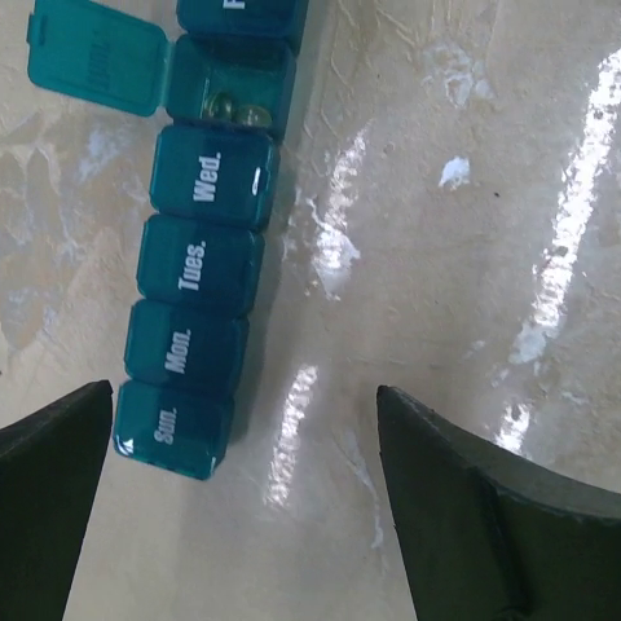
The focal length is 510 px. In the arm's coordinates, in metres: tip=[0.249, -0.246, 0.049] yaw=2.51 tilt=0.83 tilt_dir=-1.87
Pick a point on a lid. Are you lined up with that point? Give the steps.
Lid: pixel (97, 54)
Going straight down, the gripper lands at: (280, 375)
Gap right in the picture ≈ -0.044 m
Gap up in the picture ≈ 0.101 m
Picture right, in the arm's axes = (cos(yaw), sin(yaw)) = (cos(2.51), sin(2.51)) = (-0.807, 0.590)
Picture up, in the arm's axes = (-sin(yaw), cos(yaw)) = (-0.590, -0.807)
Move = gap right × picture right + gap up × picture up = -0.044 × (-0.807, 0.590) + 0.101 × (-0.590, -0.807) = (-0.024, -0.107) m
New position = tip + move = (0.249, -0.246) + (-0.024, -0.107) = (0.225, -0.353) m
Length of the move = √((-0.024)² + (-0.107)²) = 0.110 m
Lined up (within 0.02 m)? 0.110 ≥ 0.02, so no
